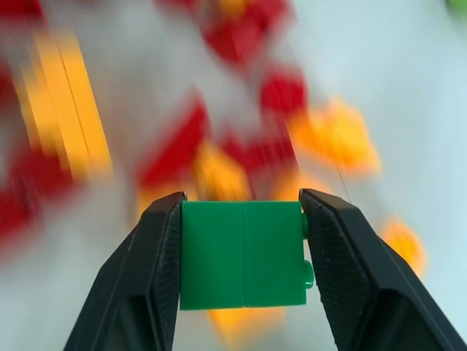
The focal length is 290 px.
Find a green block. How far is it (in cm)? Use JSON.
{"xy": [242, 248], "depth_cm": 8.9}
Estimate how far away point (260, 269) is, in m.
0.089
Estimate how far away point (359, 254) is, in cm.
6.3
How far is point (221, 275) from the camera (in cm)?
8.8
